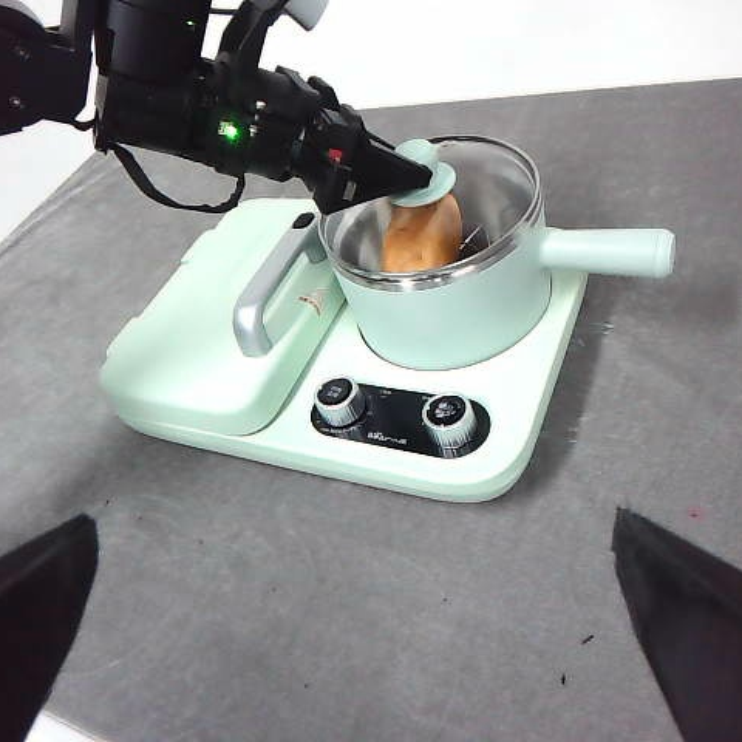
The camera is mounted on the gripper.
Which way, and how far, should the hand shift sideways to be centered on the orange-brown potato (centimetres)? The sideways correction needed to align the end effector with the orange-brown potato is 4.8 cm to the right.
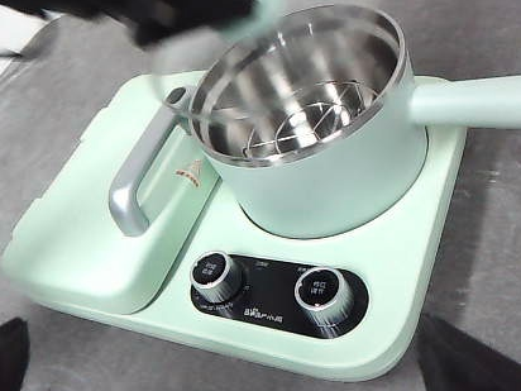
Which way, and how far, should the hand shift sideways to be centered on the curved steel handle at x=129, y=218 (centimetres)? The sideways correction needed to align the end effector with the curved steel handle at x=129, y=218 is 7.1 cm to the left.
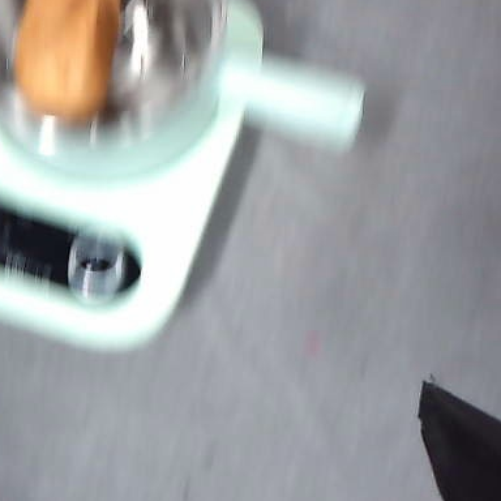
Which way, and how far, should the hand shift sideways to be centered on the potato (centimetres)? The sideways correction needed to align the end effector with the potato is 7.0 cm to the left.
